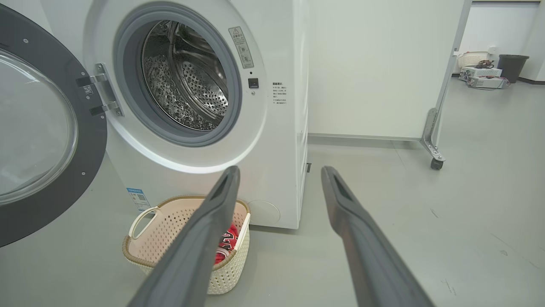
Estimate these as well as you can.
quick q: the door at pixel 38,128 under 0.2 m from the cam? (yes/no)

no

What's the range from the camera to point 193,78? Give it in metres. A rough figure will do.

0.79 m

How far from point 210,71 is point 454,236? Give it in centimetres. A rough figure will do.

91 cm

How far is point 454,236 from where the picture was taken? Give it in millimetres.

557 mm

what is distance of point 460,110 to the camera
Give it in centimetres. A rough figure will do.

138 cm

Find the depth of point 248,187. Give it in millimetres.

532 mm

